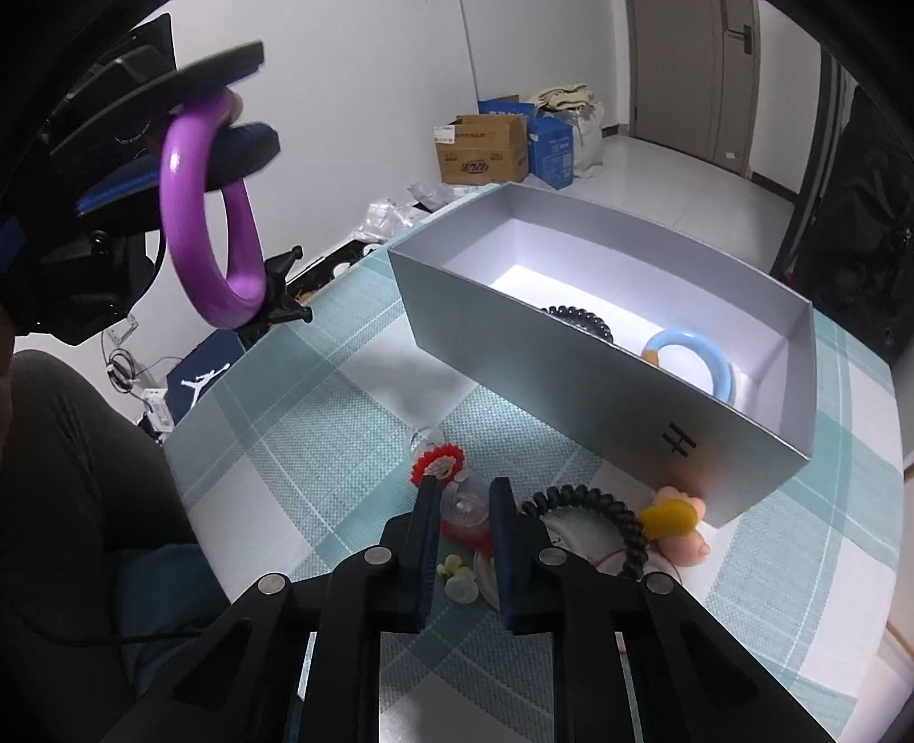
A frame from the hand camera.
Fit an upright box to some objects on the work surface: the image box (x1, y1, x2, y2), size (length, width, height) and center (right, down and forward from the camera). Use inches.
gray box: [390, 185, 817, 526]; [8.7, 5.0, 2.5]; [3.3, -0.9, 5.6] in

